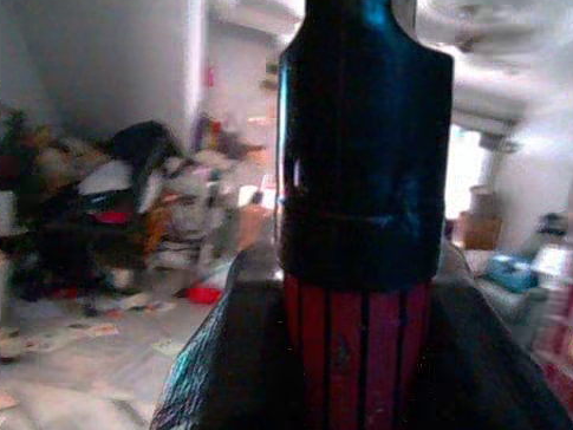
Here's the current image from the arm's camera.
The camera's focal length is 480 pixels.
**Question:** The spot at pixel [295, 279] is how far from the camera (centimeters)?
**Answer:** 6.3 cm

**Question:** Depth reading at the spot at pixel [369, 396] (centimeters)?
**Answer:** 6.3 cm

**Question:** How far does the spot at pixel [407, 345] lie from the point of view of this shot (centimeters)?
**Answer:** 6.2 cm

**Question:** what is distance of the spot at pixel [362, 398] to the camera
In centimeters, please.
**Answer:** 6.3 cm

